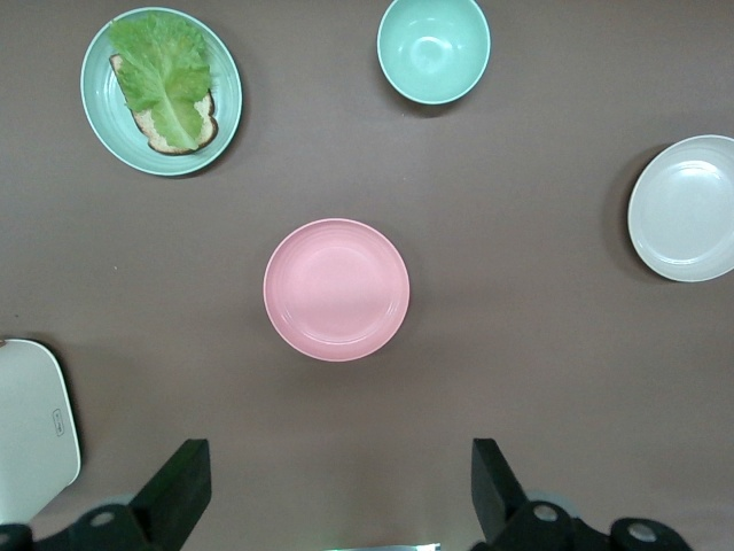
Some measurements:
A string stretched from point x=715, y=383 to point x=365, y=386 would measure 20.7 inches.
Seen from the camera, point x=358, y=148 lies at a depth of 23.4 inches.
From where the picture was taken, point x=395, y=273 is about 24.1 inches away.
